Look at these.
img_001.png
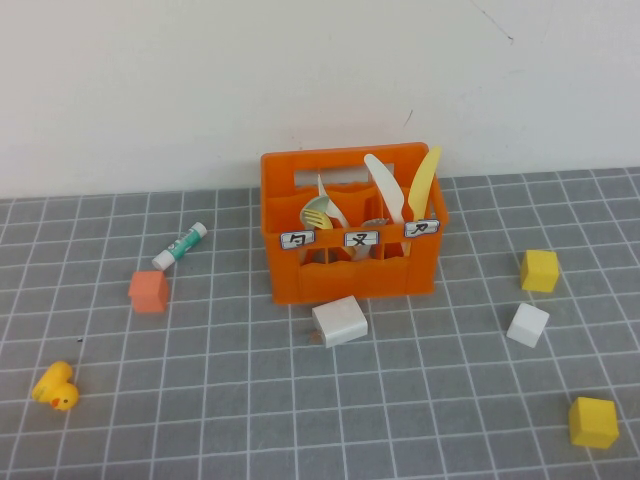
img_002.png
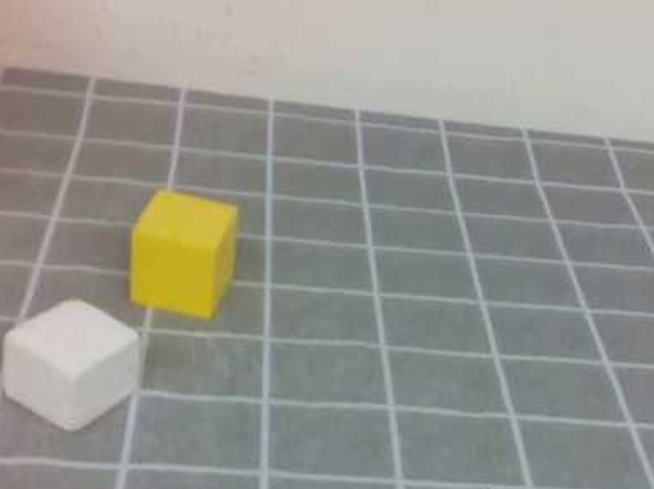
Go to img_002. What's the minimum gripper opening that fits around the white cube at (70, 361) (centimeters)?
4.8cm
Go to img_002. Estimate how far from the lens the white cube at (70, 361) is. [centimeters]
35.9cm
